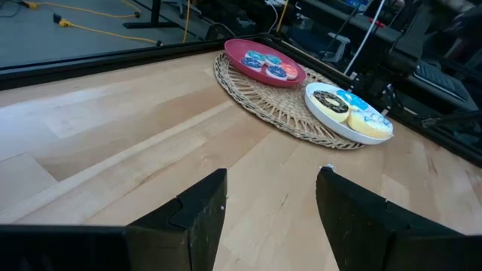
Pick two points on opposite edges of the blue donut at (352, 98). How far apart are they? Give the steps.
Real size ≈ 7.3 cm
Edges: (336, 92), (367, 107)
Size in pixels = √((367 − 336)² + (107 − 92)²) = 34 px
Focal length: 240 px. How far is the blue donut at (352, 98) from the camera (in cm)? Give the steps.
Distance from the camera = focal length × real size ÷ size in pixels = 240 × 7.3 ÷ 34 = 51.5 cm
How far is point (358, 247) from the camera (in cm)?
7.3
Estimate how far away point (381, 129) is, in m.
0.444
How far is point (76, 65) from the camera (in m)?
0.319
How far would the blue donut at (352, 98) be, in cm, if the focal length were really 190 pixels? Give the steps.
Distance from the camera = focal length × real size ÷ size in pixels = 190 × 7.3 ÷ 34 = 40.8 cm
